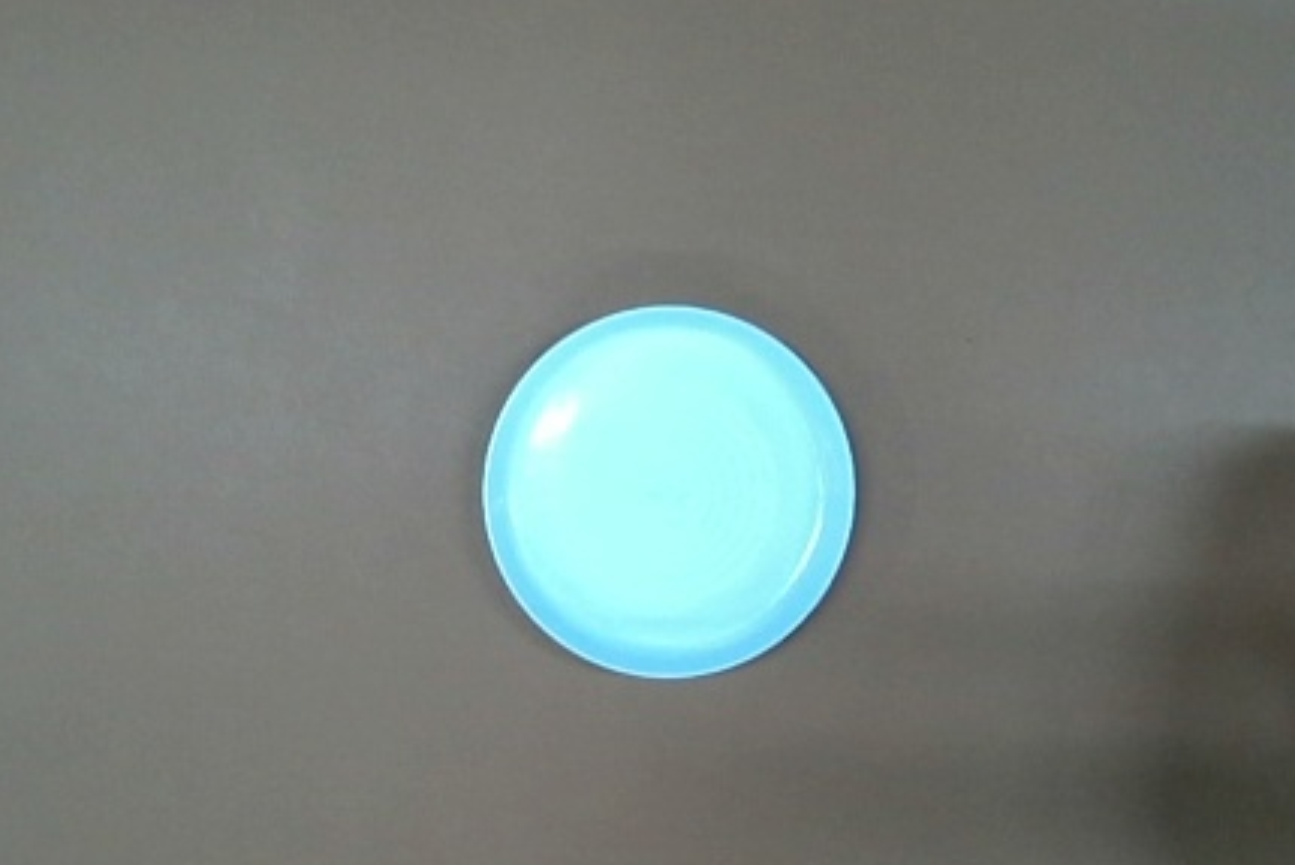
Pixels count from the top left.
Hey, how wide's the light blue plate @ (670, 462)? I need it in m. Just the number. 0.186
So how far away from us is the light blue plate @ (670, 462) in this picture? I need it in m. Just the number. 0.597
